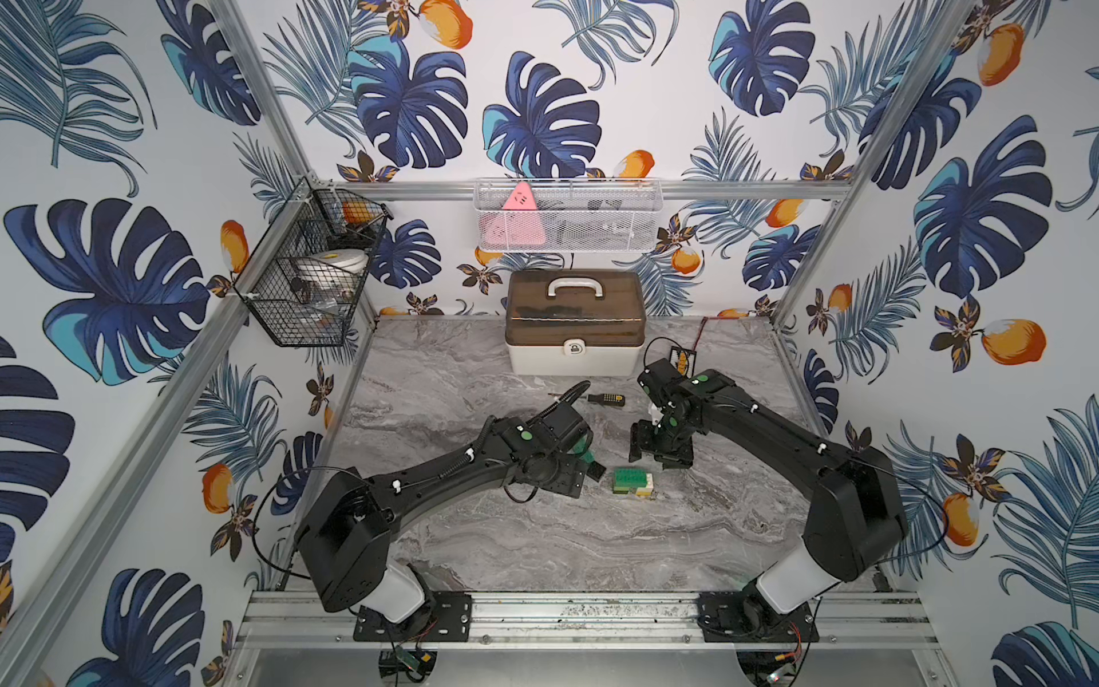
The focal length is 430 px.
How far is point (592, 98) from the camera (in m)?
0.819
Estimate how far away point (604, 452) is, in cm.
97.5
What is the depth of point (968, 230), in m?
0.692
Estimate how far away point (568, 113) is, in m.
0.839
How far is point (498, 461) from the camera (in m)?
0.542
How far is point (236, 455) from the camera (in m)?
0.745
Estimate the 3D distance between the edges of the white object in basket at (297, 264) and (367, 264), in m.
0.122
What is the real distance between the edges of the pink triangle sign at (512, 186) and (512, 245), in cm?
12.2
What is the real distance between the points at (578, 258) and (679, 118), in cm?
39.0
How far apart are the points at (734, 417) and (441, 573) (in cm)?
61.0
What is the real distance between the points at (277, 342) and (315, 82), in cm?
49.0
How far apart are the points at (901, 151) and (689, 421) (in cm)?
71.6
